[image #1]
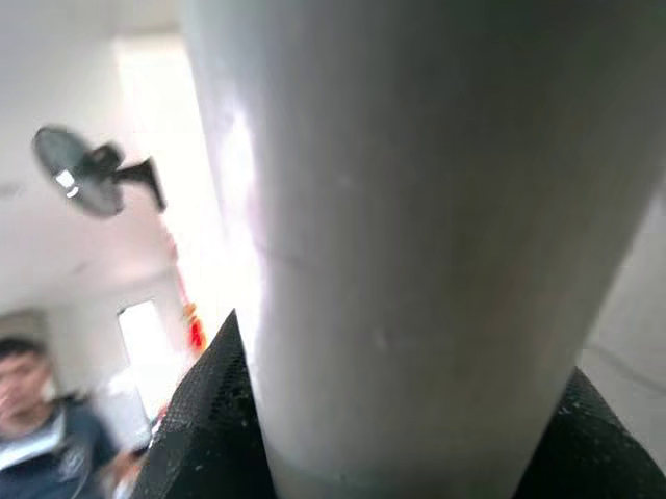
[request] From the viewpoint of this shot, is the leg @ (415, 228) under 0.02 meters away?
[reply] no
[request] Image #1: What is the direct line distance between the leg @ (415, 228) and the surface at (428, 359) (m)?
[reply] approximately 0.019 meters
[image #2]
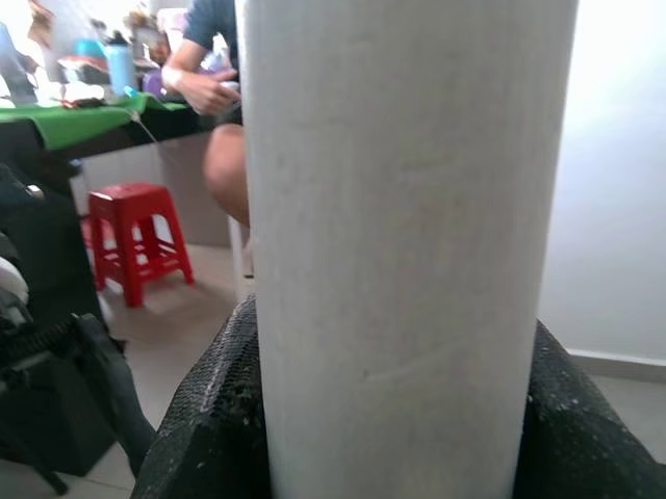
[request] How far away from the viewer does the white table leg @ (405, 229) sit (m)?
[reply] approximately 0.052 meters
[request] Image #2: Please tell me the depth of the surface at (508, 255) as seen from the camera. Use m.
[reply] approximately 0.055 meters
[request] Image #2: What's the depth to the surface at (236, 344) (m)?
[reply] approximately 0.068 meters
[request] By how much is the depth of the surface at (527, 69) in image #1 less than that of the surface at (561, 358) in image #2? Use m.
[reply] 0.028 meters
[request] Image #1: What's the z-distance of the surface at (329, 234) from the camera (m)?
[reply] approximately 0.048 meters
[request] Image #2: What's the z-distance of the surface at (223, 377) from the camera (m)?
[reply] approximately 0.062 meters
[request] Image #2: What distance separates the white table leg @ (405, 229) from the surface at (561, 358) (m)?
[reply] approximately 0.037 meters
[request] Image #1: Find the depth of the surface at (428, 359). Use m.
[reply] approximately 0.054 meters
